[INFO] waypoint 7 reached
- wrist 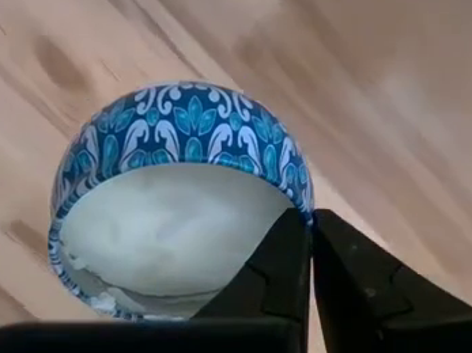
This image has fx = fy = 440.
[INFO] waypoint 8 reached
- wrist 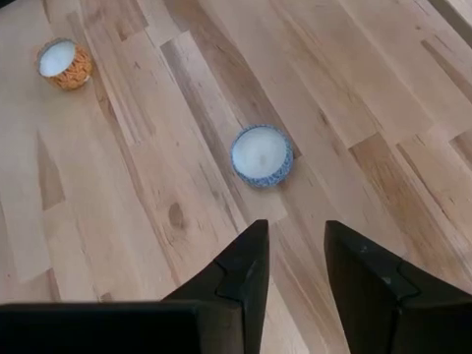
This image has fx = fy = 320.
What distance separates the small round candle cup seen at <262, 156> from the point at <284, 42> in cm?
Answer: 15.9 centimetres
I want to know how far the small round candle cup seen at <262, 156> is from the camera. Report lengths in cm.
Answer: 32.2 centimetres
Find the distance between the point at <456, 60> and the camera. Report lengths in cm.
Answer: 31.9 centimetres
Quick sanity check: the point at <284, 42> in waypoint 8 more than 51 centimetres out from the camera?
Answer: no
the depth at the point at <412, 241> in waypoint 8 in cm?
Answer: 28.7 centimetres
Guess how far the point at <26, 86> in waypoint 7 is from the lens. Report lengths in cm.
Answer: 25.6 centimetres
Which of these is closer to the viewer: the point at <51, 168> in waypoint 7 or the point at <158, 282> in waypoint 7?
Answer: the point at <158, 282> in waypoint 7
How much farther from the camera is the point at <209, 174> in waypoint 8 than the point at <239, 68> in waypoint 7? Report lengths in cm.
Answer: 13.9 centimetres
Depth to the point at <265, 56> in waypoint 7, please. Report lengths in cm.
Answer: 22.0 centimetres
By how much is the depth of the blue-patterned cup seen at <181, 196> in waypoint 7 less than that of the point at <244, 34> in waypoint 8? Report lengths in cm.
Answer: 29.1 centimetres
